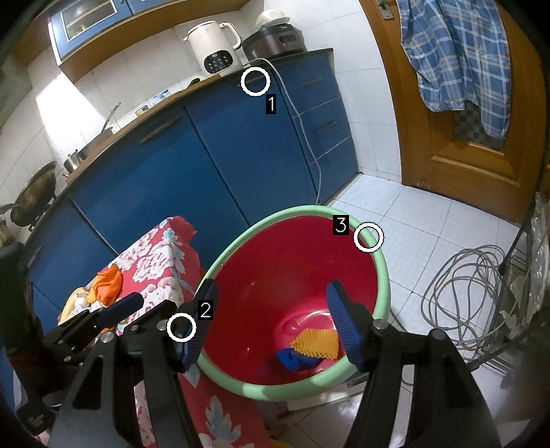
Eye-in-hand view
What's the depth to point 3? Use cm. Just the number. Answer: 21.2
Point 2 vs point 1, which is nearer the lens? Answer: point 2
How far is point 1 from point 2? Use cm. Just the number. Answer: 82.1
